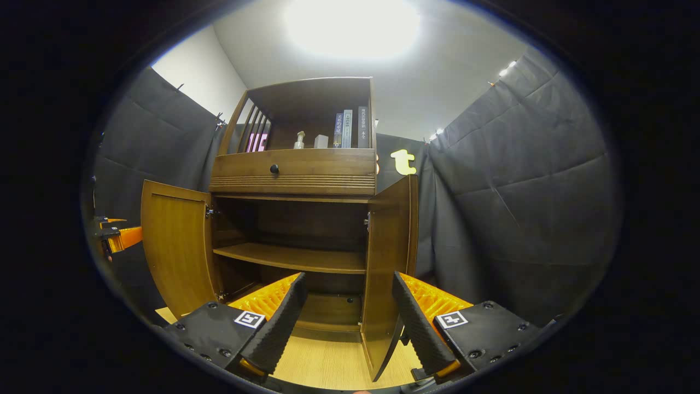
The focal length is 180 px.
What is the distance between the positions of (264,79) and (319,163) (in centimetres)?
185.7

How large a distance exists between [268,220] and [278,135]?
0.533 metres

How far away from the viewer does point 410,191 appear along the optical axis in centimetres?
18.0

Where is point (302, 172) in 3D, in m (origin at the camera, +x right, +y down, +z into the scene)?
(-0.136, -0.094, 0.478)

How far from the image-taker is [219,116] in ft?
3.515

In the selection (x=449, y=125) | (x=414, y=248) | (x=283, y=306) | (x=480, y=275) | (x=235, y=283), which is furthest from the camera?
(x=449, y=125)

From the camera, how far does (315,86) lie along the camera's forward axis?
23.91 inches

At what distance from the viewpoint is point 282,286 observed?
112 millimetres

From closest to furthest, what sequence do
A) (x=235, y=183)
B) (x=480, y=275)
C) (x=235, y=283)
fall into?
(x=235, y=183) → (x=235, y=283) → (x=480, y=275)

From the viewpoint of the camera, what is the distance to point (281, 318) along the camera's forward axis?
0.073m

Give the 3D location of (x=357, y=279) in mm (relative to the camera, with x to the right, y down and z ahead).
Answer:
(36, 455, 825)

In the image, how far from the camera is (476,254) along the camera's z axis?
2.426ft

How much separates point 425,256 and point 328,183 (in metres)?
1.022

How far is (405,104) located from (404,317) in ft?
5.964

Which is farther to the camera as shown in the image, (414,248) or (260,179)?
(260,179)

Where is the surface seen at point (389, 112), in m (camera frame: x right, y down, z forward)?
(0.378, -0.983, 1.489)

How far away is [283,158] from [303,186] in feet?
0.413

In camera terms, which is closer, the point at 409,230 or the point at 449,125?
the point at 409,230

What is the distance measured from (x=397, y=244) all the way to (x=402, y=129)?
162.5 cm

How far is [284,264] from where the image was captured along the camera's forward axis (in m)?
0.471

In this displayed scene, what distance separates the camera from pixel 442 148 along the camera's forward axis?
1178 millimetres

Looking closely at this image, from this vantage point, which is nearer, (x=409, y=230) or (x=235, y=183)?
(x=409, y=230)

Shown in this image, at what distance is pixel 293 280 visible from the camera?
0.410 feet
